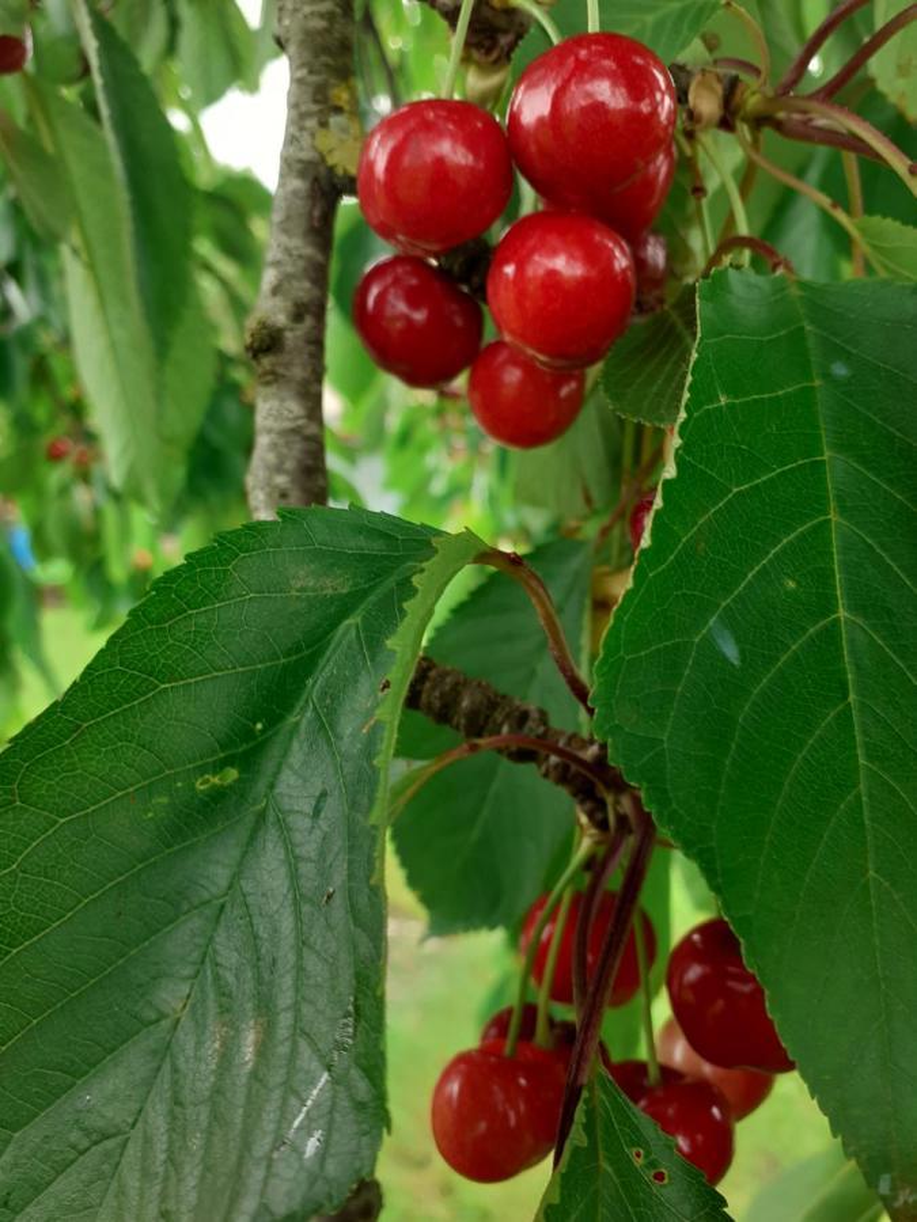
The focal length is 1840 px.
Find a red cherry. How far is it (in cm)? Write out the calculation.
Location: (591, 120)
Edge pixels: (546, 198), (633, 40)
Size in pixels = √((633 − 546)² + (198 − 40)²) = 180 px
Actual size ≈ 2.2 cm
Distance from the camera = focal length × actual size / size in pixels = 1840 × 2.2 / 180 = 22.5 cm
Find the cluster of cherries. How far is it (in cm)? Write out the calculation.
Location: (541, 254)
Edge pixels: (439, 384), (618, 38)
Size in pixels = √((618 − 439)² + (384 − 38)²) = 390 px
Actual size ≈ 5.0 cm
Distance from the camera = focal length × actual size / size in pixels = 1840 × 5.0 / 390 = 23.6 cm
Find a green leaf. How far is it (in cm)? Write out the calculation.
Location: (488, 793)
Edge pixels: (461, 929), (540, 549)
Size in pixels = √((540 − 461)² + (929 − 549)²) = 388 px
Actual size ≈ 6.7 cm
Distance from the camera = focal length × actual size / size in pixels = 1840 × 6.7 / 388 = 31.8 cm
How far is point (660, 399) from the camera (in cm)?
23.6
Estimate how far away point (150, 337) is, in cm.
31.2
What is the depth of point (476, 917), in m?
0.315
